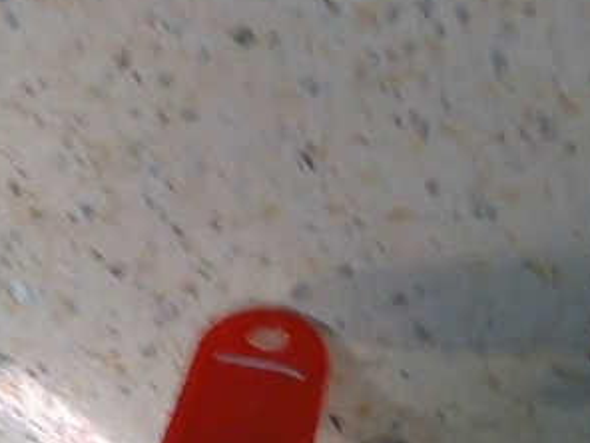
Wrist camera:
distance from the red-tagged key near 242,382 to the surface at 439,356 is roughly 31 mm
From the viewpoint of this photo, the red-tagged key near 242,382 is 118 mm away.
In terms of distance to the camera, between the surface at 439,356 and the surface at 10,236 the larger belongs to the surface at 10,236.
The 3D distance between the surface at 10,236 and the surface at 427,298 comes to 78 mm.
